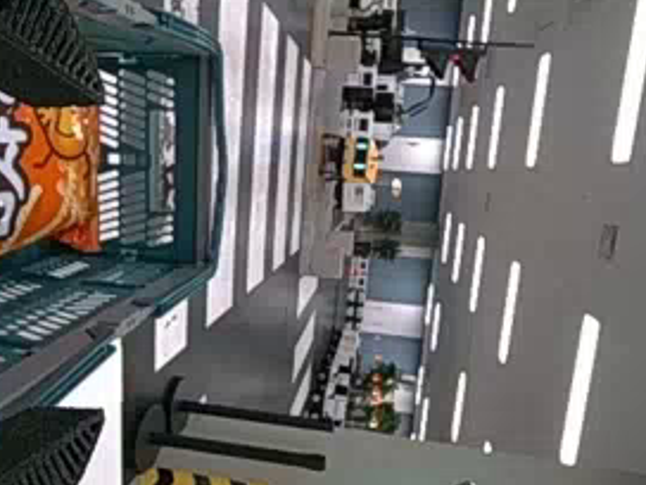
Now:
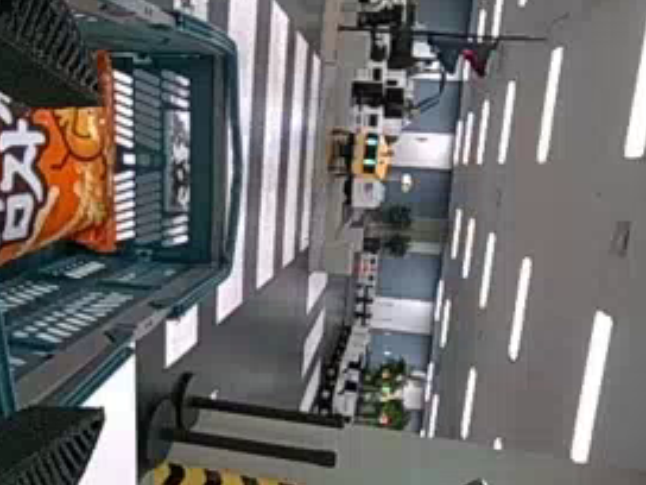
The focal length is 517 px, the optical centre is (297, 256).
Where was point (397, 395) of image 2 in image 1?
[388, 399]
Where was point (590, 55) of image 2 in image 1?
[577, 62]
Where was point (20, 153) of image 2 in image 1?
[1, 150]
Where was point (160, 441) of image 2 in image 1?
[149, 445]
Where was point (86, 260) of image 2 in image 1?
[71, 260]
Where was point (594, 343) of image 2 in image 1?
[583, 347]
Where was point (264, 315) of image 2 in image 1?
[255, 318]
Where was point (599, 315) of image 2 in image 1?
[587, 318]
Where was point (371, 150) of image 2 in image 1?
[361, 155]
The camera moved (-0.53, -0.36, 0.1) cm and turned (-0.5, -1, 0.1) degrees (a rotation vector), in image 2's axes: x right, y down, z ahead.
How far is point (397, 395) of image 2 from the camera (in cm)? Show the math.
Match in image 1: (388, 399)
Lens distortion: small
Corrected for the turn = (388, 399) rotated by (0.5, 1, -0.1) degrees = (397, 394)
Disparity in y = 394 - 395 = -1 px, too small to triangulate
Estimated depth ≈ 1056.9 cm
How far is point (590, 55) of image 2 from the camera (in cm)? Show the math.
Match in image 1: (577, 62)
Lens distortion: small
Corrected for the turn = (577, 62) rotated by (0.5, 1, -0.1) degrees = (589, 54)
Disparity in x = 589 - 590 = -1 px, too small to triangulate
Estimated depth ≈ 476.2 cm
